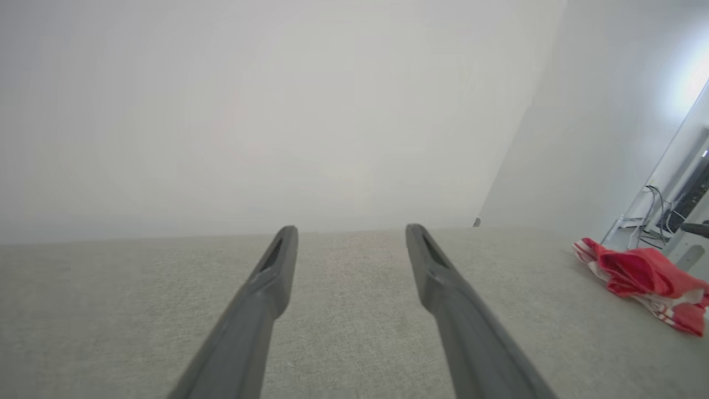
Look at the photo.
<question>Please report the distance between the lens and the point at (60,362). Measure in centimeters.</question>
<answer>16.0 centimeters</answer>
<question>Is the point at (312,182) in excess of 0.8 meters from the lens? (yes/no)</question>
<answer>no</answer>
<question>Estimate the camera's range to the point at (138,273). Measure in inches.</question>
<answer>9.5 inches</answer>
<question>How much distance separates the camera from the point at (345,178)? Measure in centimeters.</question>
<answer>51.4 centimeters</answer>
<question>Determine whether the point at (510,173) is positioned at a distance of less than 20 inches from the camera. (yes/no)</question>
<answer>no</answer>
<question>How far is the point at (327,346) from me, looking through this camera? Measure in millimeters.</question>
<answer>210 millimeters</answer>
